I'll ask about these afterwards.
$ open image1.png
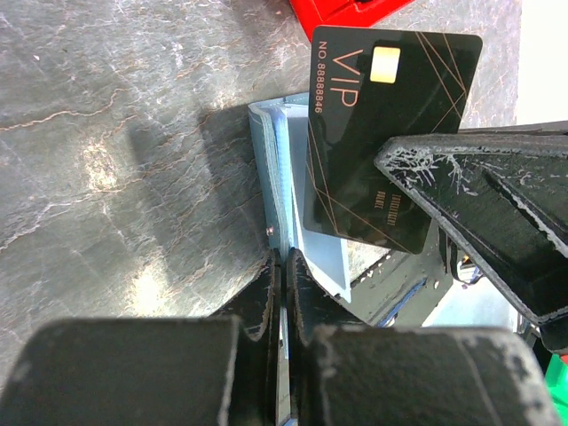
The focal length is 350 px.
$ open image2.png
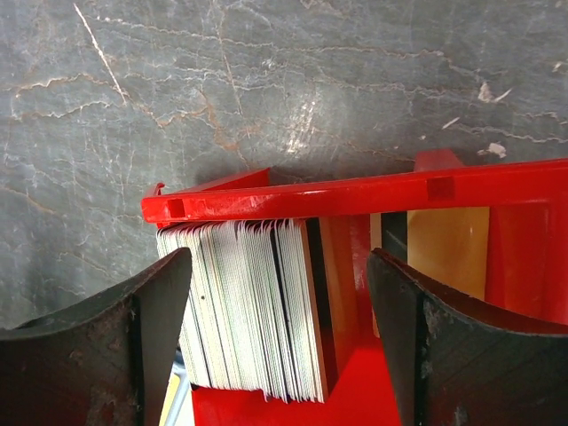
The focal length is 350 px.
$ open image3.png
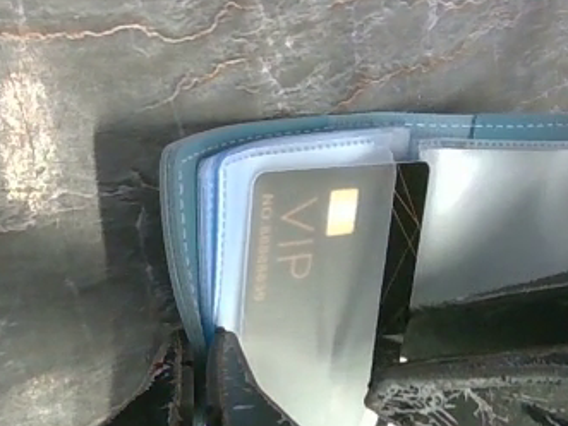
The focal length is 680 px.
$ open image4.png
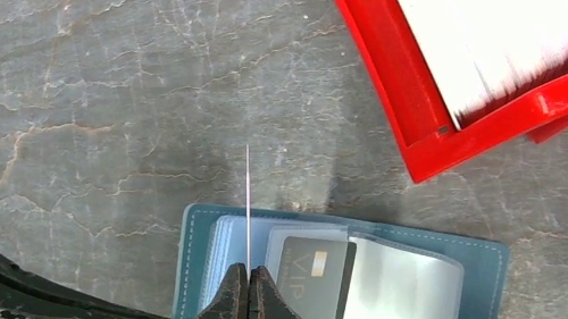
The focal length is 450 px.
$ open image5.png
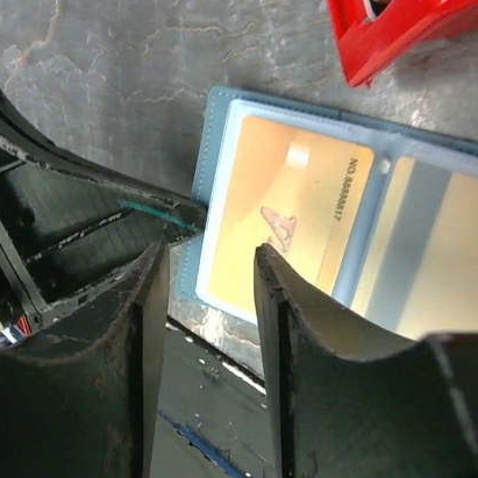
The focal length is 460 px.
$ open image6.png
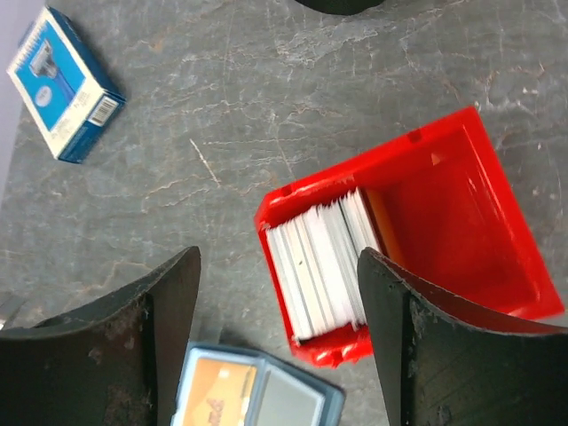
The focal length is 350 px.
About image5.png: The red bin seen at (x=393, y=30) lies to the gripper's right.
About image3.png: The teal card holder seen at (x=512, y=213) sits 3.9 inches from the gripper's fingertips.
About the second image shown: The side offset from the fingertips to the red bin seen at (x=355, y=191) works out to 0.9 inches right.
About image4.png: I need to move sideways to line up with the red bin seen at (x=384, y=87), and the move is 2.3 inches right.
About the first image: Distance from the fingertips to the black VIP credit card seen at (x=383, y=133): 2.6 inches.
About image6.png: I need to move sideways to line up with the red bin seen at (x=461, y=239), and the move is 5.4 inches right.
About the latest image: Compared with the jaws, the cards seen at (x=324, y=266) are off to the right.
